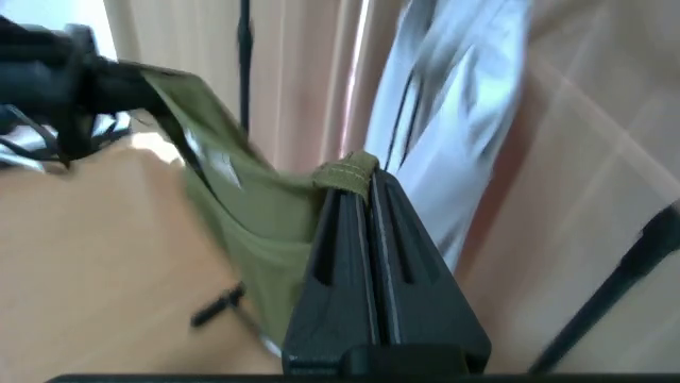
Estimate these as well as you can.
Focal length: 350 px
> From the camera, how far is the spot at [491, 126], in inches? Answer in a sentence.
From the lens, the spot at [491, 126] is about 11.7 in away.
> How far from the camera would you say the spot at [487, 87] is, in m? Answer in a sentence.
The spot at [487, 87] has a depth from the camera of 0.290 m.
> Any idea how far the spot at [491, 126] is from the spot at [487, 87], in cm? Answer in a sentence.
distance from the spot at [491, 126] to the spot at [487, 87] is roughly 3.3 cm
